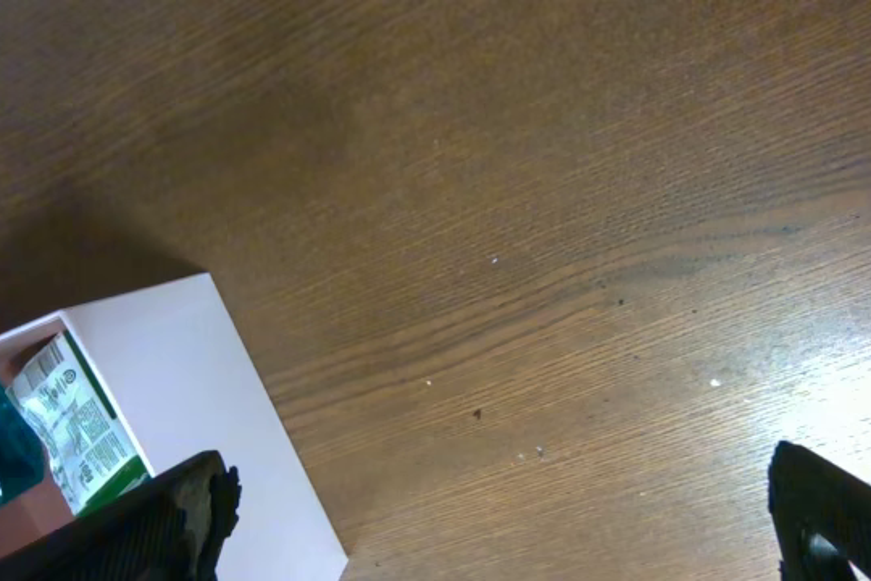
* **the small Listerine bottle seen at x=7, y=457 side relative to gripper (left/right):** left
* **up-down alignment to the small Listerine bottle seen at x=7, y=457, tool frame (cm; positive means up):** -14.0
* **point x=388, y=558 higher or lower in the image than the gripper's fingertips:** lower
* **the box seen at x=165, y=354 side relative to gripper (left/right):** left
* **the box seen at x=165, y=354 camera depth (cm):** 23.3
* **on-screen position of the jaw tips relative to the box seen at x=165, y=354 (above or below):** below
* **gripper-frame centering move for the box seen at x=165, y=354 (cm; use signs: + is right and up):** [-14.2, -5.2]
